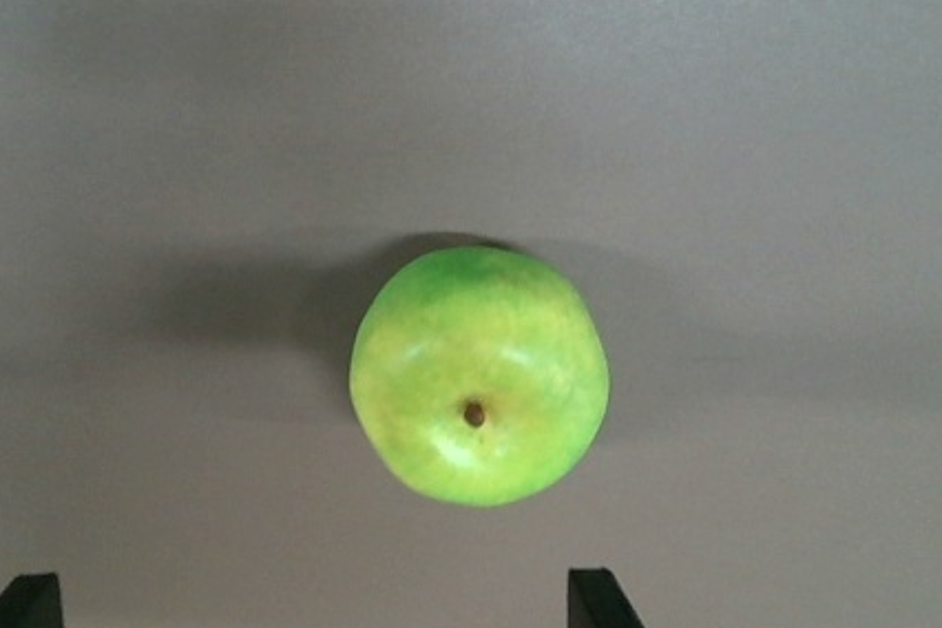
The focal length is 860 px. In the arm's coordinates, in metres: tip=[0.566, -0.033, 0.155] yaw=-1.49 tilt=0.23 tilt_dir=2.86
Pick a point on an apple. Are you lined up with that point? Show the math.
Apple: at (478, 381)
Spot straight below the gripper: (361, 356)
Error right in the picture ~ 0.035 m
Error up in the picture ~ -0.001 m
Picture right, in the arm's axes = (cos(yaw), sin(yaw)) = (cos(-1.49), sin(-1.49)) = (0.081, -0.997)
Picture up, in the arm's axes = (-sin(yaw), cos(yaw)) = (0.997, 0.081)
Move = error right * picture right + error up * picture up = 0.035 * (0.081, -0.997) + (-0.001) * (0.997, 0.081) = (0.002, -0.035) m
Target = tip + move = (0.566, -0.033) + (0.002, -0.035) = (0.568, -0.068) m
Length of the move = sqrt(0.002**2 + (-0.035)**2) = 0.035 m
Lined up (within 0.02 m)? 0.035 >= 0.02, so no
